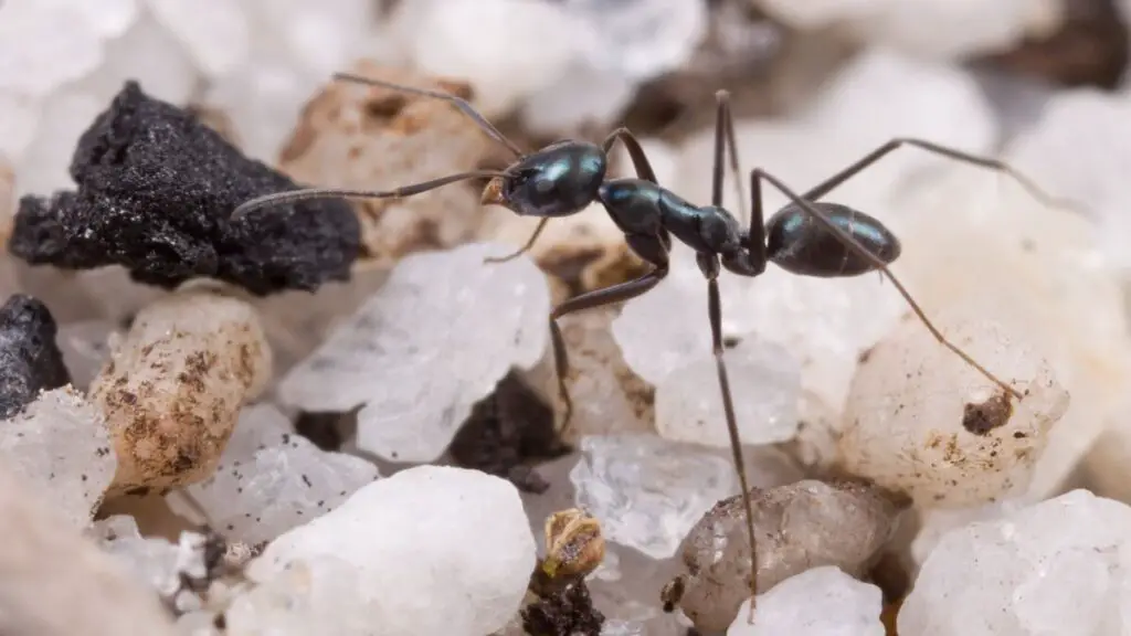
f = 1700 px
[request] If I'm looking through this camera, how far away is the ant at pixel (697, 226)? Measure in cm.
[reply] 2.6 cm
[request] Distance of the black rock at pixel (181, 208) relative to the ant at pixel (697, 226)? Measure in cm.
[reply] 0.8 cm
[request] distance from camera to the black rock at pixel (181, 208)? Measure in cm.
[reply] 2.3 cm
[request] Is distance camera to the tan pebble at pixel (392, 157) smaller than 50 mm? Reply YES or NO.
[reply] YES
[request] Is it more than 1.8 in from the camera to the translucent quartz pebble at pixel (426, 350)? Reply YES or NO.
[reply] NO
